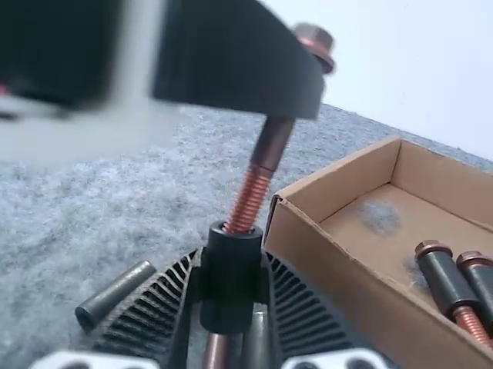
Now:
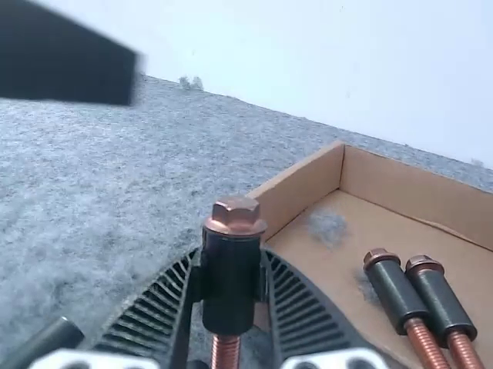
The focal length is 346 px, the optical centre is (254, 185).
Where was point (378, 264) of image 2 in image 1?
[430, 254]
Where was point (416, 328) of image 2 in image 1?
[465, 316]
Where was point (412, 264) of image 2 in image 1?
[464, 258]
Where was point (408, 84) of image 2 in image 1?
[468, 88]
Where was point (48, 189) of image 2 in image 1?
[120, 155]
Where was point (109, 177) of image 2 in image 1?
[174, 150]
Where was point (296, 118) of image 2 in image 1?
[346, 112]
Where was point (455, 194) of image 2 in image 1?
out of view
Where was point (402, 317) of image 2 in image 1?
[452, 304]
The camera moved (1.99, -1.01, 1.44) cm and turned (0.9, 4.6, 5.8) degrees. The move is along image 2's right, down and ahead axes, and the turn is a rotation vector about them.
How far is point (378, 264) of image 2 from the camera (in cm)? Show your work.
Match in image 1: (430, 254)
Lens distortion: small
Corrected for the turn = (430, 254) rotated by (-0.9, -4.6, -5.8) degrees = (403, 241)
Parallax in x = 403 - 378 = 25 px
Pixels from centre = 403 - 254 = 149 px
Depth = (focal length * move right - pixels from centre * move ahead) / parallax = (346 * 1.99 - 149 * 1.44) / 25 = (688.54 - 214.56) / 25 = 473.98 / 25 = 19.0 cm
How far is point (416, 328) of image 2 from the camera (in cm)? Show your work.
Match in image 1: (465, 316)
Lens distortion: small
Corrected for the turn = (465, 316) rotated by (-0.9, -4.6, -5.8) degrees = (441, 296)
Parallax in y = 296 - 328 = -32 px
Pixels from centre = 296 - 185 = 111 px
Depth = (focal length * move down - pixels from centre * move ahead) / parallax = (346 * (-1.01) - 111 * 1.44) / (-32) = (-349.46 - 159.84) / (-32) = -509.3 / (-32) = 15.9 cm
